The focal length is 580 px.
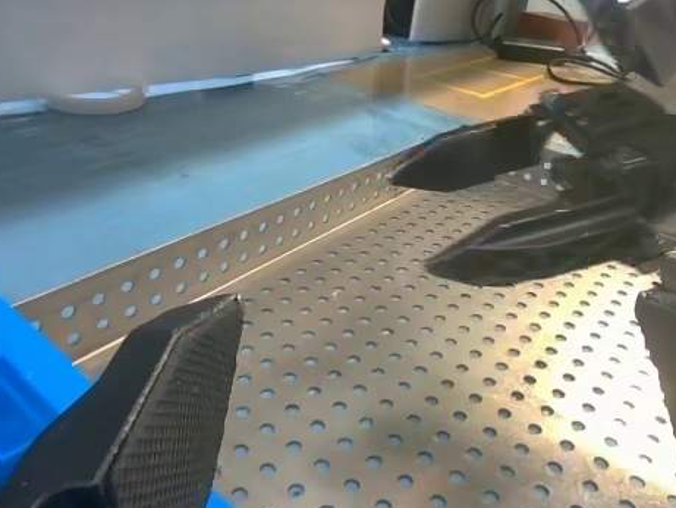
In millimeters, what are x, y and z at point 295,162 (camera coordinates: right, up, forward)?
(-37, 81, 511)

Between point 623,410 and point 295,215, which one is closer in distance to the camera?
point 623,410

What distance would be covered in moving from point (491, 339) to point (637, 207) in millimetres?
121

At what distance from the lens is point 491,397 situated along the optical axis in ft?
0.862

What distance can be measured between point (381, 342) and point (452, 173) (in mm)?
96

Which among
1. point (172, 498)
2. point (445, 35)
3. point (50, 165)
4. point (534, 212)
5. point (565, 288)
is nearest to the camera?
point (172, 498)

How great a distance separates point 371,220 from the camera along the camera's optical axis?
16.60 inches

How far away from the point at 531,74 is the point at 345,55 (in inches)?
12.19

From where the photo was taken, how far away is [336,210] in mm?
402

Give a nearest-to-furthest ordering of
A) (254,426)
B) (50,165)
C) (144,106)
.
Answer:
(254,426) < (50,165) < (144,106)

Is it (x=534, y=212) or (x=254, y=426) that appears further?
(x=254, y=426)

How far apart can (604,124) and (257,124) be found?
432mm

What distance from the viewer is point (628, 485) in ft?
0.727

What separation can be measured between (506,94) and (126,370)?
0.787m

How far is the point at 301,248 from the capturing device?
14.95 inches

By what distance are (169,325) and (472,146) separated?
0.632 ft

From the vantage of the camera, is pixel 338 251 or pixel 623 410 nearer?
pixel 623 410

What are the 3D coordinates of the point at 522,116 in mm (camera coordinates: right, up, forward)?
(81, 60, 246)

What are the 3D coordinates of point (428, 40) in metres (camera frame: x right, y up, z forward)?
(0.168, 0.392, 1.046)

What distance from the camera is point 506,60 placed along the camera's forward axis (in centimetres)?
99.2

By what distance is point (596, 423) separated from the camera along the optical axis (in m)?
0.251

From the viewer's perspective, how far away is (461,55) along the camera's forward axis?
998 mm

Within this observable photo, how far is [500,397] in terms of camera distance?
0.263 m
